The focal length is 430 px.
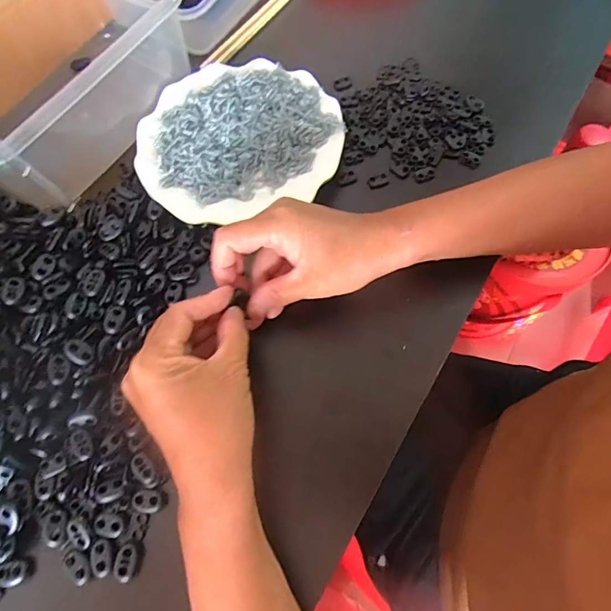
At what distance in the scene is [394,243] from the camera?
11.52 inches

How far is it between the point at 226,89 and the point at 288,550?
38.8cm

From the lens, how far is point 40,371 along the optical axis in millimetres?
309

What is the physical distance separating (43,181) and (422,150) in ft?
1.04

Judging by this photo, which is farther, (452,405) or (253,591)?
(452,405)

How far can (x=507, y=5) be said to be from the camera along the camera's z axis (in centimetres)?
53.0

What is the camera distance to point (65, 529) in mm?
283

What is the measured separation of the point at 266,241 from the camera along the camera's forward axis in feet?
0.94

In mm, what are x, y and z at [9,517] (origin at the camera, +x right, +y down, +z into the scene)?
(-191, 136, 277)

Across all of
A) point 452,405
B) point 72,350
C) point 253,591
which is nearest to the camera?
point 253,591

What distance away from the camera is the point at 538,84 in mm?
639

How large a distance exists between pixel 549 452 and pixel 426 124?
295 millimetres

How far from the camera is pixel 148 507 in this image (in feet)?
0.95

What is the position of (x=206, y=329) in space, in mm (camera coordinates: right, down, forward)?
(-72, 17, 312)

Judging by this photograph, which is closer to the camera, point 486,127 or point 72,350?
point 72,350

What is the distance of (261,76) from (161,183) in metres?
0.14

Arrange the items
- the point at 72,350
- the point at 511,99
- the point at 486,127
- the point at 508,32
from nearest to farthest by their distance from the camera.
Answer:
the point at 72,350 < the point at 486,127 < the point at 508,32 < the point at 511,99

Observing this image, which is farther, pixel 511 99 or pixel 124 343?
pixel 511 99

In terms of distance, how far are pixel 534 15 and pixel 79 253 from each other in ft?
1.95

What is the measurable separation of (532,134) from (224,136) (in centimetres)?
58.0

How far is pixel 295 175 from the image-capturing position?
381 mm

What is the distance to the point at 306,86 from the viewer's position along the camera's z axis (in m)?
0.41

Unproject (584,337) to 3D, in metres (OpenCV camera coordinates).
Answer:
(0.741, 0.086, 1.144)
